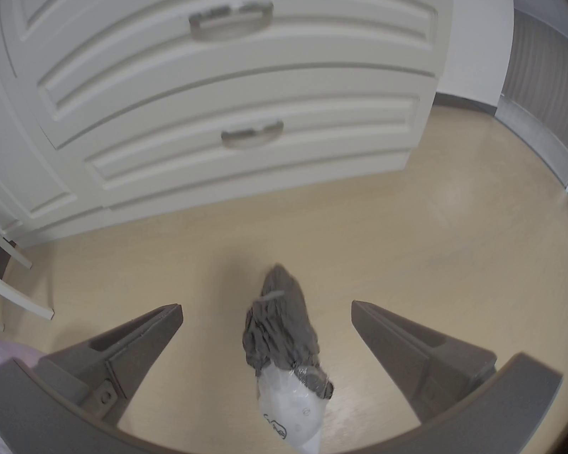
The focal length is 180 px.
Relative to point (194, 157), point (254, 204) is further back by 0.11 m.
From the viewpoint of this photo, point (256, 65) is 0.21 m away.
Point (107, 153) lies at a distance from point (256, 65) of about 0.31 m.
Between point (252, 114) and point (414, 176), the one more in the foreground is point (252, 114).
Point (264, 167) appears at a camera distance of 0.36 m.
